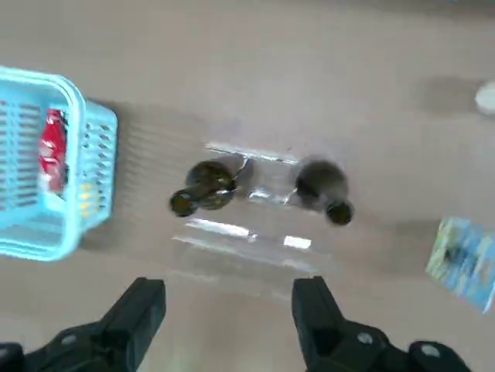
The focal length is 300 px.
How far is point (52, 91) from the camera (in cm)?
58.2
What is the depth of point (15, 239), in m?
0.56
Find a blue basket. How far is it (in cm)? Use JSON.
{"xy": [43, 225], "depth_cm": 63.0}
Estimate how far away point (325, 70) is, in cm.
60.2
